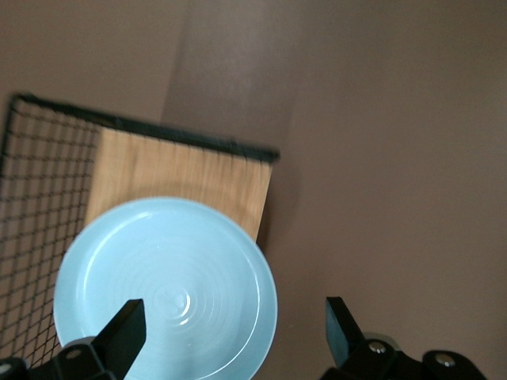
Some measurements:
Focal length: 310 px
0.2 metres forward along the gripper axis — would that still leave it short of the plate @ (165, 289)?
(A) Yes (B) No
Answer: (B) No
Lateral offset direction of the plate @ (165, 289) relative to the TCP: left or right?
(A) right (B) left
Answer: (B) left
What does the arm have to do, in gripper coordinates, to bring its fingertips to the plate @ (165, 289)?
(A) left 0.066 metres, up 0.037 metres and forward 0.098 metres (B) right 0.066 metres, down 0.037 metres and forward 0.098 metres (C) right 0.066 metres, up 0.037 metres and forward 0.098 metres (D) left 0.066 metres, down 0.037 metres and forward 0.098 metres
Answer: (D) left 0.066 metres, down 0.037 metres and forward 0.098 metres
